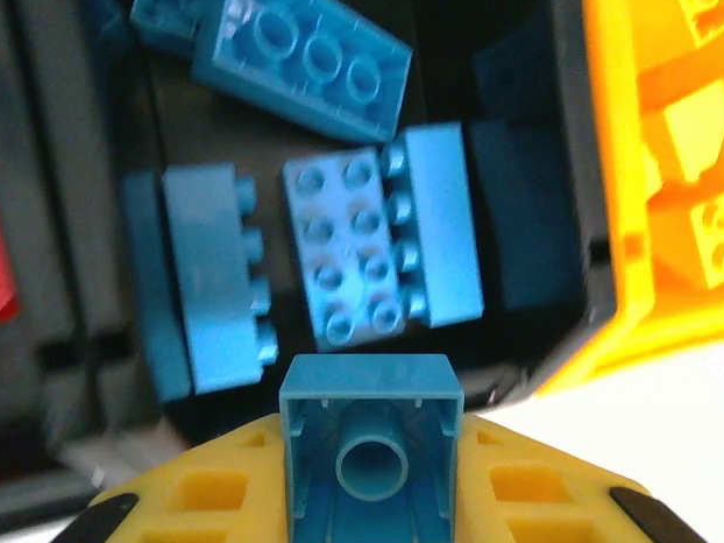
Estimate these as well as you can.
How far away does the square blue lego located at <370, 395> sit from the point where this was shot, in meters? Answer in JSON. Answer: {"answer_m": 0.076}
How far away does the point at <539, 115> sit from the point where this was shot, in meters? Answer in JSON. Answer: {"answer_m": 0.118}
How far away does the point at <661, 261> sit from the point where this was shot, in meters? Answer in JSON. Answer: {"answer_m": 0.185}
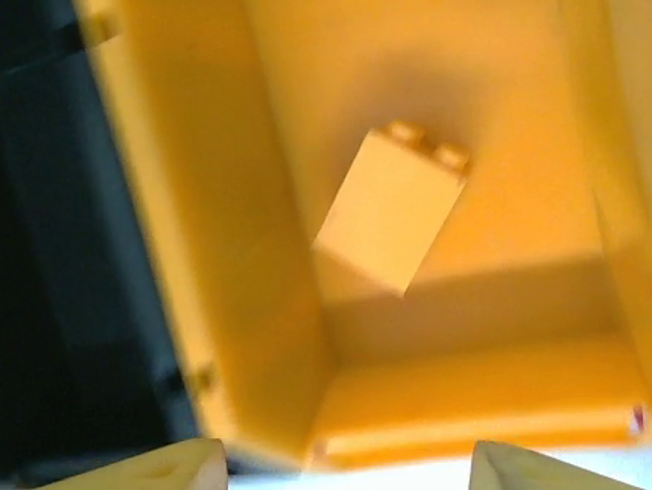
How far away does the point at <493, 411> sit from the point where this was shot, in meters? Answer in JSON. Answer: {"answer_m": 0.171}
How far away does the point at <327, 365> sit from the point where this was shot, in meters? Answer in JSON. Answer: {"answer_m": 0.213}
How far away does the point at <198, 359> sit from the point where this was shot, in meters? Answer in JSON. Answer: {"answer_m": 0.152}
